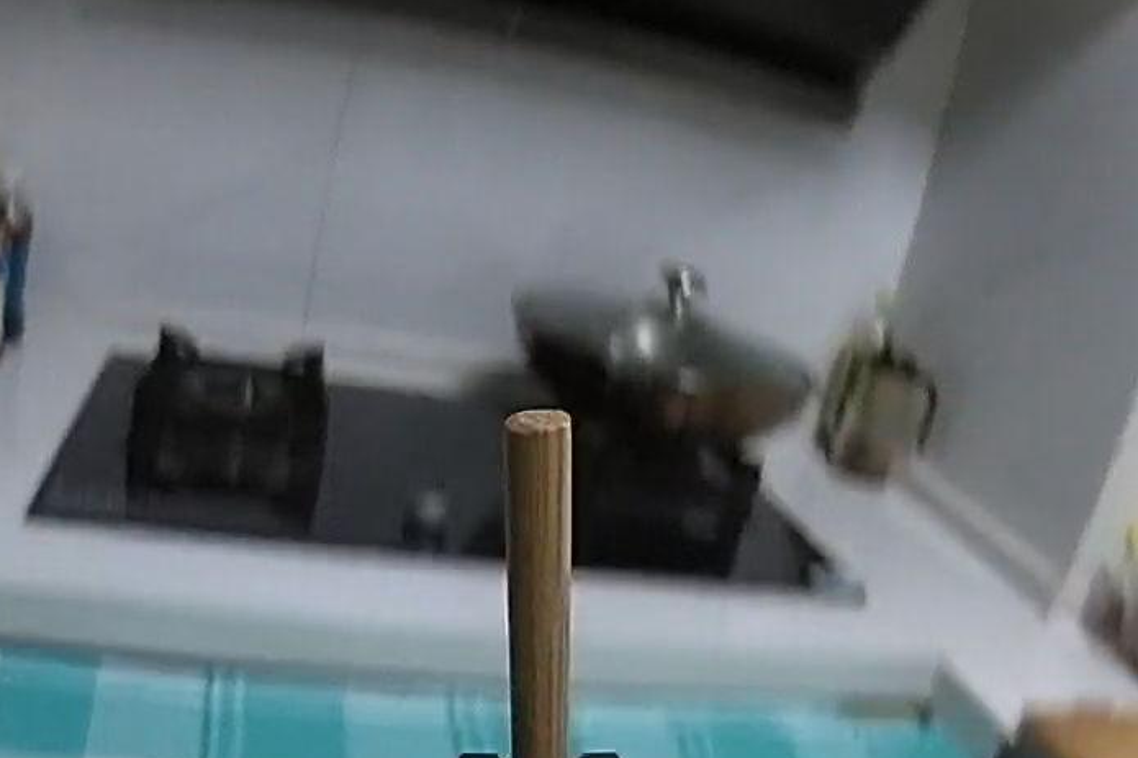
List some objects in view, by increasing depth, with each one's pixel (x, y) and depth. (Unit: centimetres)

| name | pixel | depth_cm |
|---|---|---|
| black gas stove | [182, 436] | 85.7 |
| glass kettle | [878, 406] | 126.7 |

